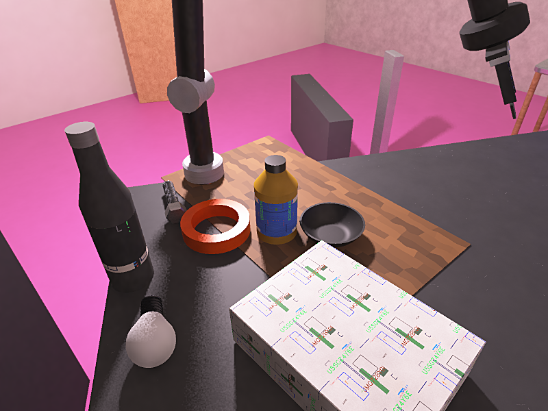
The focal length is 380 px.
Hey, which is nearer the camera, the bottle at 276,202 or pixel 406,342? pixel 406,342
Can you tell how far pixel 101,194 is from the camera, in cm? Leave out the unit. 43.1
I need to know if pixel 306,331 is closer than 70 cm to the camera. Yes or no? yes
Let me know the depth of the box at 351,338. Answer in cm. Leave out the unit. 38.4
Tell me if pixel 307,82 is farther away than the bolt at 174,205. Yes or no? yes
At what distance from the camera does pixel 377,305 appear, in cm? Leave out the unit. 41.6
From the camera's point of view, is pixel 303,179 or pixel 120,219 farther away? pixel 303,179
